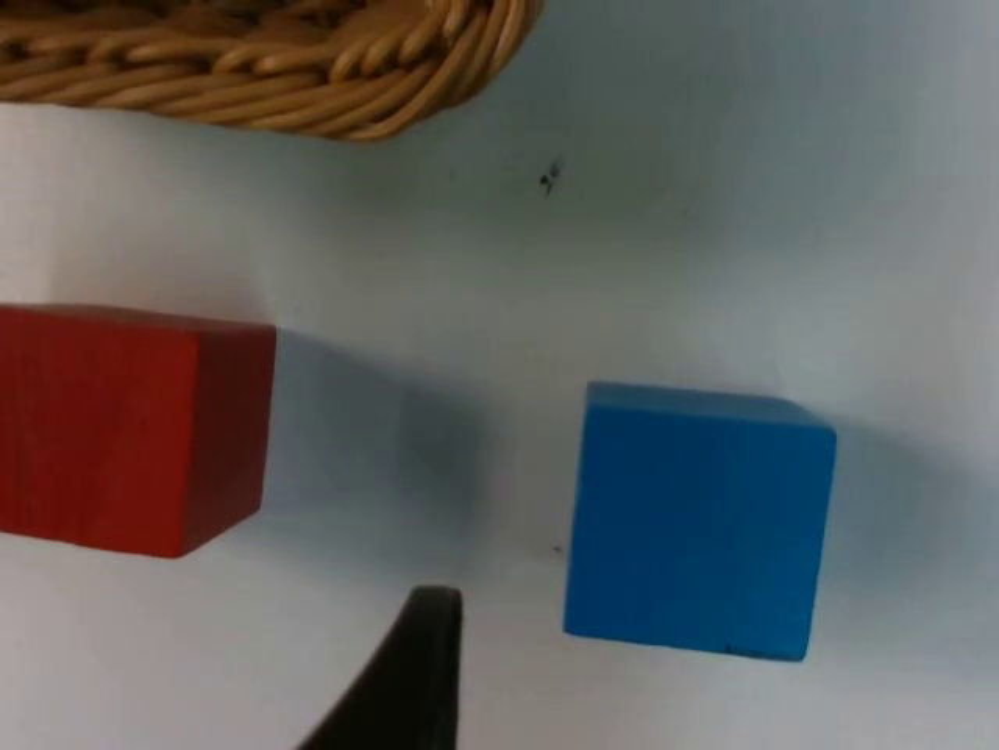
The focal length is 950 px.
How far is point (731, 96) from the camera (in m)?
0.232
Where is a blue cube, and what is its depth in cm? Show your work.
Position in the image: (700, 521)
Endpoints: (575, 507), (823, 534)
Span in the image = √((823 − 575)² + (534 − 507)²) = 249 px
Real span ≈ 4.9 cm
Distance from the camera = focal length × real span / span in the image = 950 × 4.9 / 249 = 18.7 cm
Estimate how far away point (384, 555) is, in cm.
25.2
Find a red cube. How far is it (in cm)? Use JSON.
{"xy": [133, 428], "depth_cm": 20.1}
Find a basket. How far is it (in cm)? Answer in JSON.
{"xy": [280, 71], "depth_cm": 17.5}
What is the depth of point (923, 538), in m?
0.238
